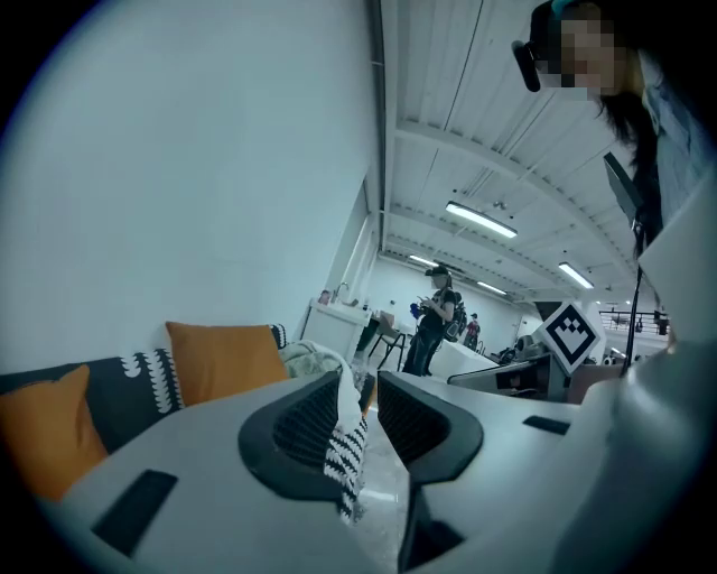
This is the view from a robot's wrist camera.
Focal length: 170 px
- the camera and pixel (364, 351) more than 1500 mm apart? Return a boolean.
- True
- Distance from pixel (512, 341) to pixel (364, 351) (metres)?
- About 4.263 m
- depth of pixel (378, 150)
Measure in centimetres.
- About 175.5 cm
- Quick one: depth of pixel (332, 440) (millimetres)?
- About 546 mm
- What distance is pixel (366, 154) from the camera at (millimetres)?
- About 1468 mm
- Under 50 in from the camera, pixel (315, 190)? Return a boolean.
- True
